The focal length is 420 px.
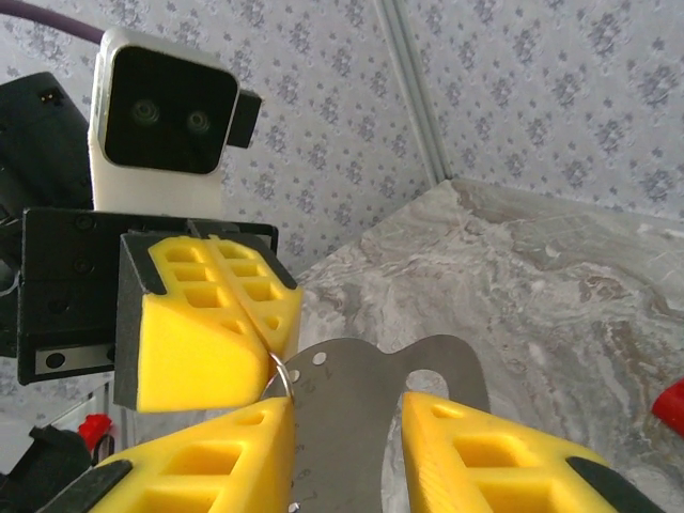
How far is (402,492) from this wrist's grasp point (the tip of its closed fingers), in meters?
0.34

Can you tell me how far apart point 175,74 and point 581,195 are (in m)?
0.66

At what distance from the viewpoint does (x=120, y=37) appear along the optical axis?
0.13m

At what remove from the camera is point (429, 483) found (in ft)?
0.22

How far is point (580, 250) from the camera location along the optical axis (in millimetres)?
546

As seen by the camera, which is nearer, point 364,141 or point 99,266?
point 99,266

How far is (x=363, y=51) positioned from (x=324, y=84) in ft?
0.33

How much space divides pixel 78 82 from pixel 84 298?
586mm

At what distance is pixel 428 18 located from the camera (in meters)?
0.72

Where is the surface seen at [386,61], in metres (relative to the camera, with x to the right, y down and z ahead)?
(0.082, -0.375, 0.797)

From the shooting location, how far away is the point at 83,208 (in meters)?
0.20

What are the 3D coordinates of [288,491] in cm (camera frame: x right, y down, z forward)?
(-1.1, 4.8, 8.6)

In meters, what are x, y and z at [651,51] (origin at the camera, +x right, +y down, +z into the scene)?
(0.347, -0.232, 0.466)

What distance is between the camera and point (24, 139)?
186 mm

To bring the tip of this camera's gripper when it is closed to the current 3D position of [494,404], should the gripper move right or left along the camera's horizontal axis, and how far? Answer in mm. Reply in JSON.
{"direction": "right", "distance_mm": 150}

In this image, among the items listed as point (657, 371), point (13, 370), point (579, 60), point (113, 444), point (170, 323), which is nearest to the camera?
point (170, 323)

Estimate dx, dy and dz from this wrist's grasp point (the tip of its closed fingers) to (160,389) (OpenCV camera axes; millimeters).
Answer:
(-50, 0, 18)

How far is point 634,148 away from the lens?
540 mm

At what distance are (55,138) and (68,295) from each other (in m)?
0.09

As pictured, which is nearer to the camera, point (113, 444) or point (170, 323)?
point (170, 323)

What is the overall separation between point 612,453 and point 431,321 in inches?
9.69

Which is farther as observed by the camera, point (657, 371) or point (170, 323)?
point (657, 371)

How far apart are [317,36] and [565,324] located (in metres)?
0.61

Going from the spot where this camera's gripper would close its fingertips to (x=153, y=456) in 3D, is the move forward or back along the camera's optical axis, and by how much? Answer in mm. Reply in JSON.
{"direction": "back", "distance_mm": 28}

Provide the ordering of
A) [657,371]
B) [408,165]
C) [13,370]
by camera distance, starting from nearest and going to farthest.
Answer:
[657,371], [13,370], [408,165]

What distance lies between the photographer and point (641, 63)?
0.48 metres

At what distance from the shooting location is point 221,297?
0.408 ft
